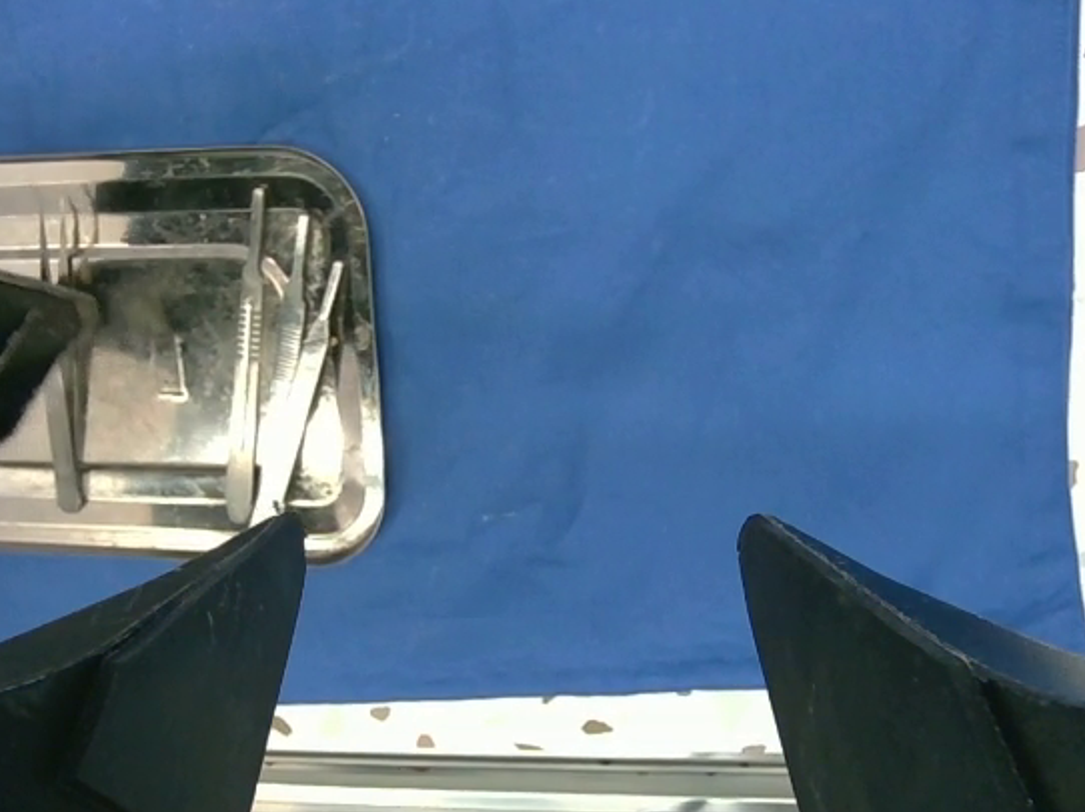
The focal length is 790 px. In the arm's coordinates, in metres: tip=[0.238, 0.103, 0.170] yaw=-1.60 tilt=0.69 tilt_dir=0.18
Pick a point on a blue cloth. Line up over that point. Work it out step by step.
Blue cloth: pixel (719, 209)
Where the gripper would land: (593, 405)
Error right in the picture ≈ 0.043 m
Error up in the picture ≈ 0.072 m
Picture right, in the arm's axes = (cos(yaw), sin(yaw)) = (cos(-1.60), sin(-1.60)) = (-0.029, -1.000)
Picture up, in the arm's axes = (-sin(yaw), cos(yaw)) = (1.000, -0.029)
Move = error right × picture right + error up × picture up = 0.043 × (-0.029, -1.000) + 0.072 × (1.000, -0.029) = (0.071, -0.045) m
New position = tip + move = (0.238, 0.103) + (0.071, -0.045) = (0.309, 0.058) m
Length of the move = √(0.071² + (-0.045)²) = 0.084 m
Already lined up (within 0.02 m)? 0.084 ≥ 0.02, so no
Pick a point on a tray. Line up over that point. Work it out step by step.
Tray: pixel (189, 243)
Where the gripper would land: (593, 405)
Error right in the picture ≈ -0.160 m
Error up in the picture ≈ 0.061 m
Picture right, in the arm's axes = (cos(yaw), sin(yaw)) = (cos(-1.60), sin(-1.60)) = (-0.029, -1.000)
Picture up, in the arm's axes = (-sin(yaw), cos(yaw)) = (1.000, -0.029)
Move = error right × picture right + error up × picture up = -0.160 × (-0.029, -1.000) + 0.061 × (1.000, -0.029) = (0.066, 0.158) m
New position = tip + move = (0.238, 0.103) + (0.066, 0.158) = (0.304, 0.261) m
Length of the move = √(0.066² + 0.158²) = 0.171 m
Already lined up (within 0.02 m)? 0.171 ≥ 0.02, so no
